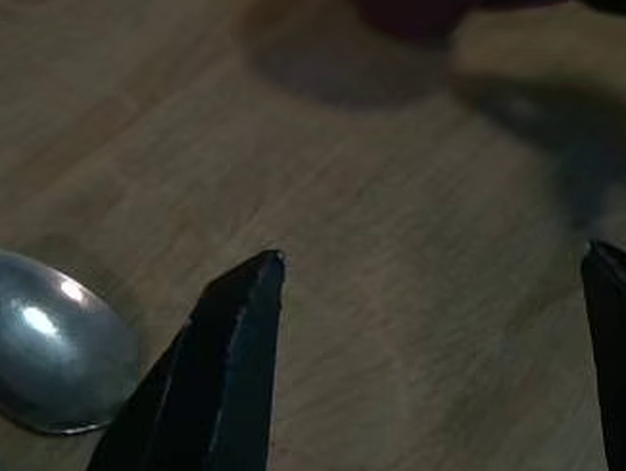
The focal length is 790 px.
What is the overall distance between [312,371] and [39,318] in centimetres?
8.2

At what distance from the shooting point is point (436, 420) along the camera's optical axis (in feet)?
0.776

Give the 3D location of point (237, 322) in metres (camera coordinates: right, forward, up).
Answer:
(-0.008, 0.090, -0.010)

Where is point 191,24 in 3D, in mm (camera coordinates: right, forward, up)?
(-55, 352, 96)

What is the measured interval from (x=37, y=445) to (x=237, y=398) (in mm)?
167

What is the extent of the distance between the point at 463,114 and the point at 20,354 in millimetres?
190

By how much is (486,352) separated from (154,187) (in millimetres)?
132

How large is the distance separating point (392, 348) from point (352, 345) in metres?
0.013

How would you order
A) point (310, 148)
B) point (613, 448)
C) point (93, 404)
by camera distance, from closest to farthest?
point (613, 448)
point (93, 404)
point (310, 148)

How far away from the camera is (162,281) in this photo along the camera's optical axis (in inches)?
10.44

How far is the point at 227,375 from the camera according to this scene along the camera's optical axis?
0.082 m

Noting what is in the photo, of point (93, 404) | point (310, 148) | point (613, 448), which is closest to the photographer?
point (613, 448)

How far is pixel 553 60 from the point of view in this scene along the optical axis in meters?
0.340

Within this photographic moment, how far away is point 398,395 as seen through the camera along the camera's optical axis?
0.241 metres

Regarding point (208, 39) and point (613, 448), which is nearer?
point (613, 448)

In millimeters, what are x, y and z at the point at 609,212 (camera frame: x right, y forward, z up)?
(112, 287, 9)

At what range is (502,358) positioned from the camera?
0.249 metres

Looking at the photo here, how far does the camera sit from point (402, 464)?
0.228m

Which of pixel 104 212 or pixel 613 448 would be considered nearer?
pixel 613 448

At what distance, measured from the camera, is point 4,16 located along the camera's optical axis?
1.149 feet

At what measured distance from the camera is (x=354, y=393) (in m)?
0.241

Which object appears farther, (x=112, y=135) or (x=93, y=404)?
(x=112, y=135)

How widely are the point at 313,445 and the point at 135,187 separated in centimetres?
11.7
